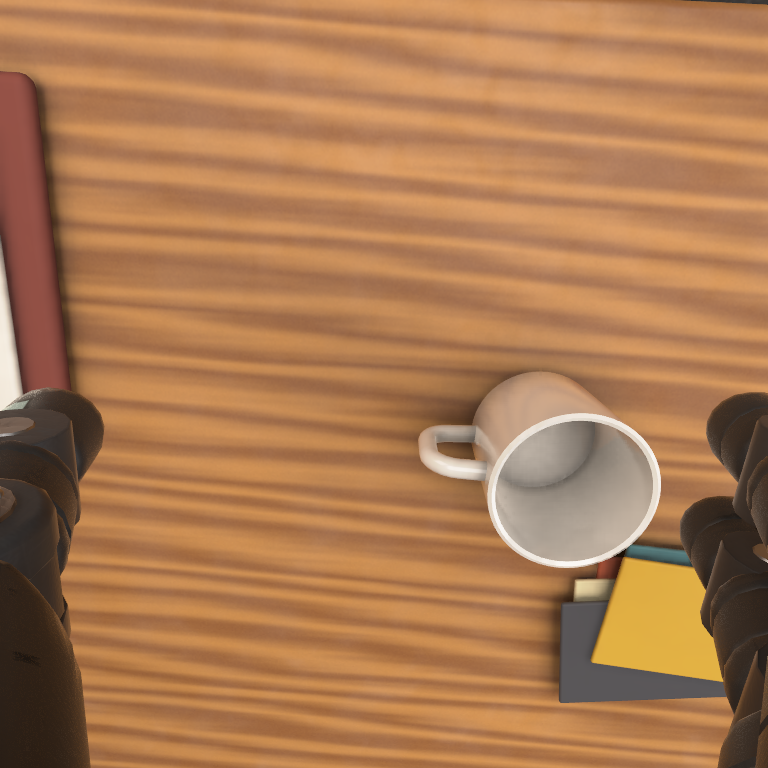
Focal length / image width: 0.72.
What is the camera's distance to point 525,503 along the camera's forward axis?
1.194 ft

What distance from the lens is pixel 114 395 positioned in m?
0.381

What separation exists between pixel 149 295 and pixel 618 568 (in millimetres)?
375

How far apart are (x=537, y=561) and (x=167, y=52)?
1.158 ft

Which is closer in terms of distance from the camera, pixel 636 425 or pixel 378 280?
pixel 378 280

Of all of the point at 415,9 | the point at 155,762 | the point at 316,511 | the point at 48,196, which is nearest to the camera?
the point at 415,9

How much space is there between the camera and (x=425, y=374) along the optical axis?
37.2cm

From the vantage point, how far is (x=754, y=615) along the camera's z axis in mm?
110

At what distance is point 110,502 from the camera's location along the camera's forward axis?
405mm

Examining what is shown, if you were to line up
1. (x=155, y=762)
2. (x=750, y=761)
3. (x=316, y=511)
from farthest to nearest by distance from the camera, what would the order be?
(x=155, y=762) → (x=316, y=511) → (x=750, y=761)

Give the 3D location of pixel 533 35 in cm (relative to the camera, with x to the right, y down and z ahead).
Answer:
(8.3, -19.4, 31.4)

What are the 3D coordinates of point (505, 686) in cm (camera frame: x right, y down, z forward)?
(9.6, 23.9, 44.4)

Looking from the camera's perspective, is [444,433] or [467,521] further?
[467,521]

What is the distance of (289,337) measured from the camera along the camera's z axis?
36.7 cm

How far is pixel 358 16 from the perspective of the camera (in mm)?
313

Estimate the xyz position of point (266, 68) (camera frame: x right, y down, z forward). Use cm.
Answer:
(-6.7, -18.0, 32.2)

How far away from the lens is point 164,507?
405mm

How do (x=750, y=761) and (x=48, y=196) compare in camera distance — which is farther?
(x=48, y=196)

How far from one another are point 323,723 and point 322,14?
50.5 cm

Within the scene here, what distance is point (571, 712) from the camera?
0.450m

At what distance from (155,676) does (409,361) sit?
0.328 meters

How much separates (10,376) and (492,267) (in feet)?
1.020

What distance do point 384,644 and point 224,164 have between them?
0.360m
